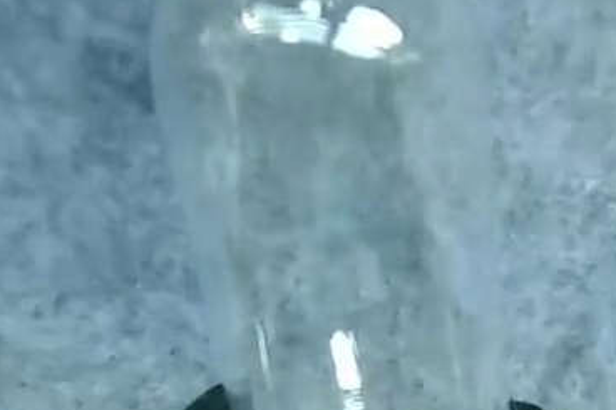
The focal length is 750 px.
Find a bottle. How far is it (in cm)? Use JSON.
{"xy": [318, 82], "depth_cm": 10.9}
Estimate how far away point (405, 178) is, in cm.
11.9
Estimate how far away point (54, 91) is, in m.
0.115
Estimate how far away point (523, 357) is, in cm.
13.2
